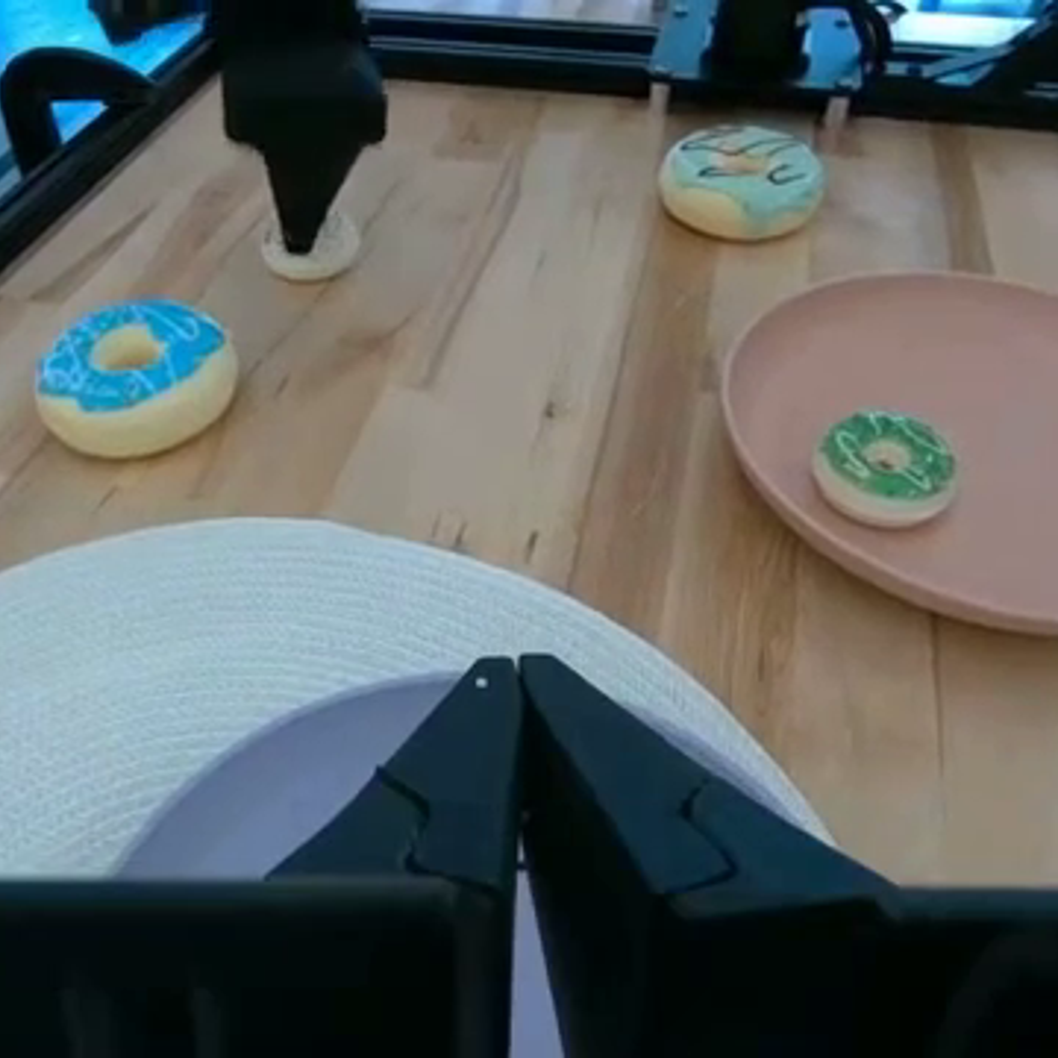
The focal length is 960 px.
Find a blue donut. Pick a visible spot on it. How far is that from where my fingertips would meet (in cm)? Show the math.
Where the fingertips would meet: pixel (524, 705), depth: about 11.0 cm
Blue donut: pixel (107, 392), depth: about 37.4 cm
Ahead = object depth - fingertip depth = 37.4 - 11.0 = 26.4 cm
Right of the fingertips: about -13.9 cm
Down from the fingertips: about -7.7 cm
Distance = sqrt(ahead^2 + right^2 + down^2) = sqrt(26.4^2 + (-13.9)^2 + (-7.7)^2) = 30.8 cm
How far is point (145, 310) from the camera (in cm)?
41.3
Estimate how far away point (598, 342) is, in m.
0.43
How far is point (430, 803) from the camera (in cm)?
7.0
